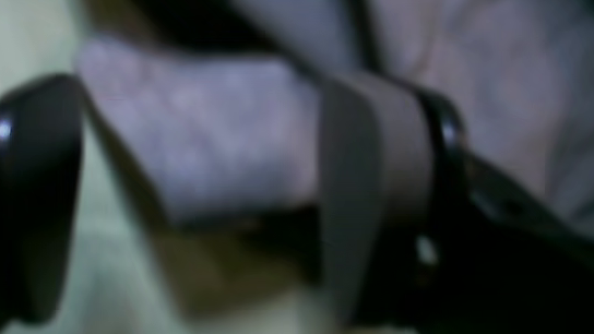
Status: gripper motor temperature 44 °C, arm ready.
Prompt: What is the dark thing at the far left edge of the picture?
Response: A gripper finger

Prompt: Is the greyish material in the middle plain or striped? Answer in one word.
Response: Plain

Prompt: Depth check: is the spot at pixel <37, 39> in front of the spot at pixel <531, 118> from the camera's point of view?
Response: no

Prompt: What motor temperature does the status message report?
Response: 44 °C

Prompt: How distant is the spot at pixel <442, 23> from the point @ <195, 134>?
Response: 61 mm

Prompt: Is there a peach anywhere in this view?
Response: No, there is no peach in view.

